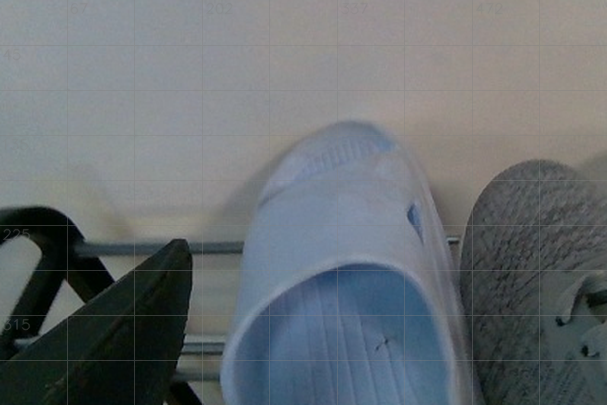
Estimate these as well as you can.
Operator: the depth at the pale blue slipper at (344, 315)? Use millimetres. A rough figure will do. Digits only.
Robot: 250
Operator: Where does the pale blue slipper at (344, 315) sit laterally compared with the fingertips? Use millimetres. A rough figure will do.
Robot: left by 26
